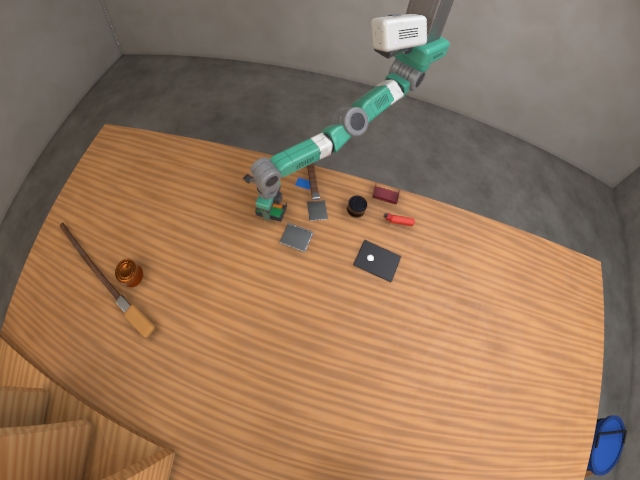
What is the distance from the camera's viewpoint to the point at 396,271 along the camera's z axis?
1.088 meters

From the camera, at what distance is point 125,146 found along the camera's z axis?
1237 mm

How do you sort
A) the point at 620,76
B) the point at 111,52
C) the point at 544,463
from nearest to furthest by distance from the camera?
the point at 544,463 → the point at 620,76 → the point at 111,52

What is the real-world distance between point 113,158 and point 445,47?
1476 millimetres

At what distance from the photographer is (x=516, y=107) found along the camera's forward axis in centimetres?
225.4

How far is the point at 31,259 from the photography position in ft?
3.222

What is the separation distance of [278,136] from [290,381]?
185.3 centimetres

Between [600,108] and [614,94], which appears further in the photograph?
[600,108]

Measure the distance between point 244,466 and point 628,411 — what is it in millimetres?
3186

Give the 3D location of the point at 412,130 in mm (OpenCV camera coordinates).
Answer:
(767, -907, 2414)

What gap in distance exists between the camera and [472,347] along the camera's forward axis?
3.249ft

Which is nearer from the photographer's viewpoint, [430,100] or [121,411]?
[121,411]

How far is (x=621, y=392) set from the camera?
1.588 metres

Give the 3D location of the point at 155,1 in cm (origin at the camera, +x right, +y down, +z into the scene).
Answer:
(-156.1, -226.3, 207.4)

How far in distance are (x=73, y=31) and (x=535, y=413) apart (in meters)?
4.358

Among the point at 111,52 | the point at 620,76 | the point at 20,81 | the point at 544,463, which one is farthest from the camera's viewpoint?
the point at 111,52

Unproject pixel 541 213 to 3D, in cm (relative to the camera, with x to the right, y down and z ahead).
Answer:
(188.8, -22.6, 220.4)

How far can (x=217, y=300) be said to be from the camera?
3.290 ft

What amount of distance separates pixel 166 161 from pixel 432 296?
1.203 meters

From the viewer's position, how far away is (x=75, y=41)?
1.987 m

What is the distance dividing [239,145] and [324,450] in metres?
2.050

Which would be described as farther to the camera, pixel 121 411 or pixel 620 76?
pixel 620 76

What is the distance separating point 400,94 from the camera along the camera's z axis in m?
1.042
